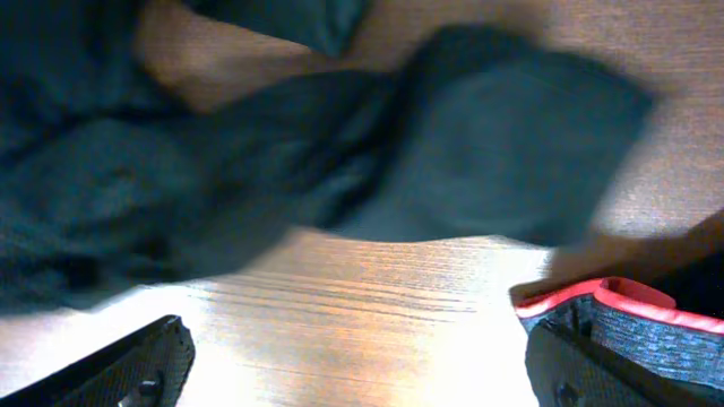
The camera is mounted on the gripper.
(1) Please estimate how far the cloth seen at (468, 145) lies ahead of the gripper tips along its pointing axis.
Solution: Something like 18.3 centimetres.
(2) How far do the fingertips need to slide left or right to match up with the cloth seen at (468, 145)?
Solution: Roughly 7.7 centimetres to the right.
